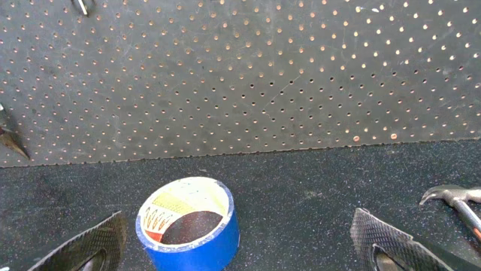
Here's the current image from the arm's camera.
Question: Listing them left to right as the camera sees them, which should I name first, the blue tape roll at [206, 254] or the hammer at [456, 195]?
Answer: the blue tape roll

Question: Cutting a strip off one side of this photo to lose the blue tape roll at [206, 254] but keep the hammer at [456, 195], which side should I cut, left or right?
Answer: left

Question: Turn the image upside down: which of the blue tape roll at [206, 254] or the hammer at [456, 195] would now appear lower?
Answer: the hammer

